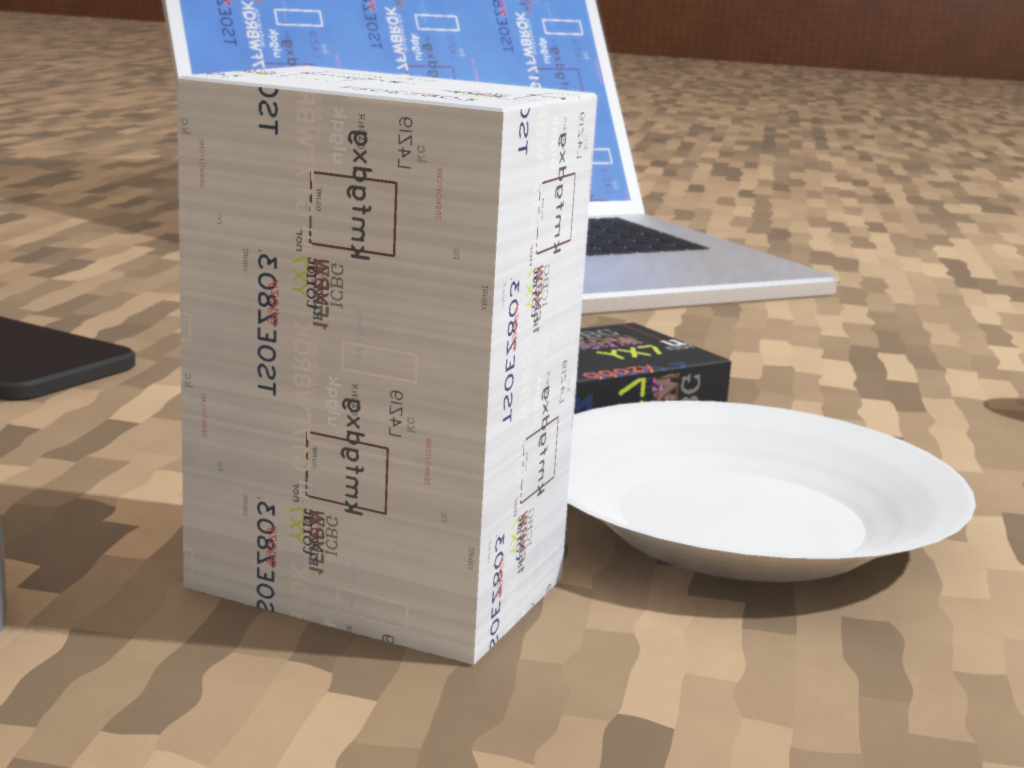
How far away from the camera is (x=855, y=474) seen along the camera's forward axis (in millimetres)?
507

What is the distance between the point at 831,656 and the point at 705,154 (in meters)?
1.14

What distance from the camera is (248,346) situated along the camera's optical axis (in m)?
0.38

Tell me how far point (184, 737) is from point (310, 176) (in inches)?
5.62

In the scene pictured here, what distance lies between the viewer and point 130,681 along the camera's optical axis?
0.36 m

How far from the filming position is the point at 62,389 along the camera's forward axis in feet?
1.91

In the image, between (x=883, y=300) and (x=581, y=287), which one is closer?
(x=581, y=287)

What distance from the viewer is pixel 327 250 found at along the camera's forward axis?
36.1 cm

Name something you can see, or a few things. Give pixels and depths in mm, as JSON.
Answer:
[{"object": "plate", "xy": [759, 488], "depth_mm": 507}]

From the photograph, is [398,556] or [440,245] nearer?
[440,245]

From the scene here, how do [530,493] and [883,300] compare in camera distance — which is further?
[883,300]

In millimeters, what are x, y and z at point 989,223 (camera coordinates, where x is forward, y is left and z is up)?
(1143, -393, 132)

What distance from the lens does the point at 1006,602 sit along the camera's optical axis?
1.423ft

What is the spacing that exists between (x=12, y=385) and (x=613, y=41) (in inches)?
108.37

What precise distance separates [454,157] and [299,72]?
82 mm

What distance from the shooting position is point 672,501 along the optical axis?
1.605 ft

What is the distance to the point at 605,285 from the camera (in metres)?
0.78

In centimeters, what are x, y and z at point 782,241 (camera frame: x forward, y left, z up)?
(101.1, -19.7, 10.4)
